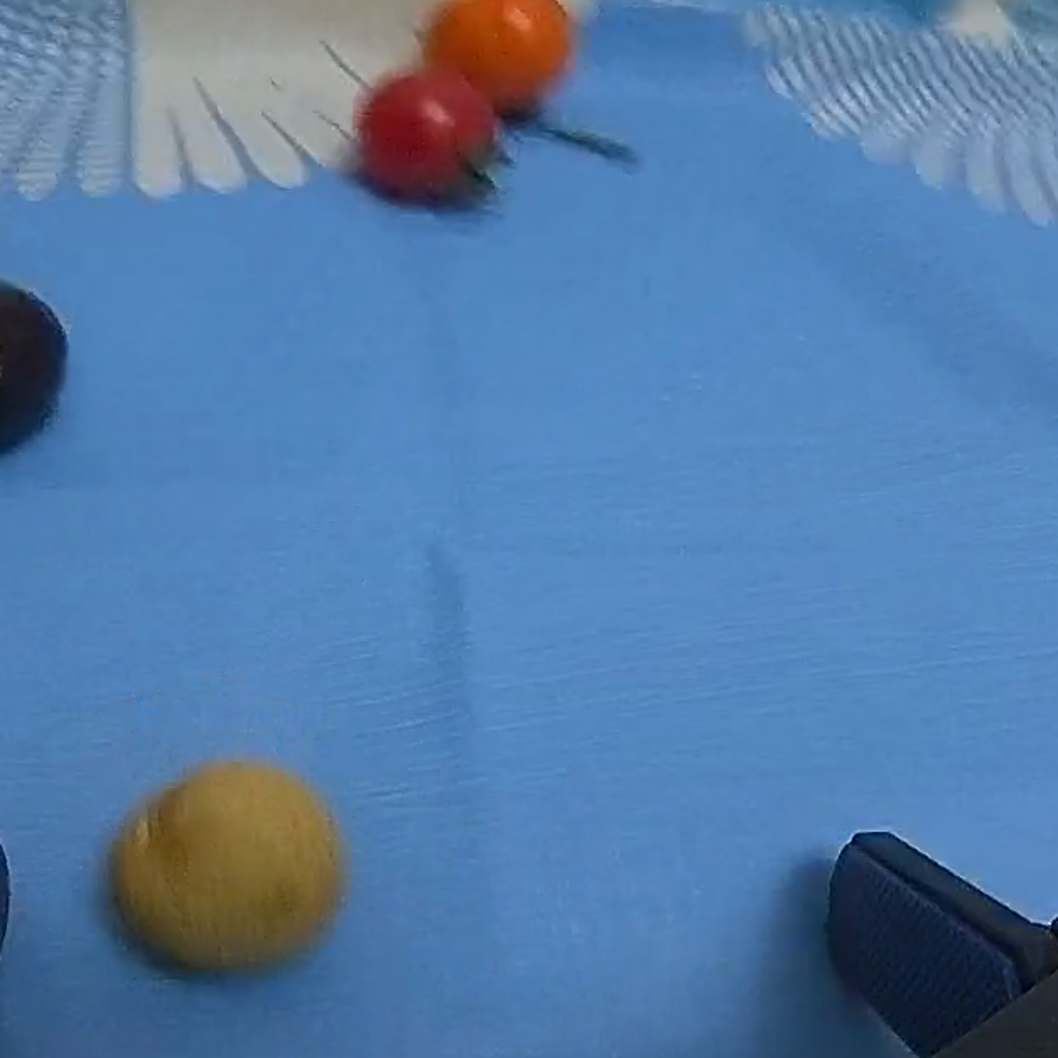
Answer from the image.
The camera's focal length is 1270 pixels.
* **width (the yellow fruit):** 2.8 cm
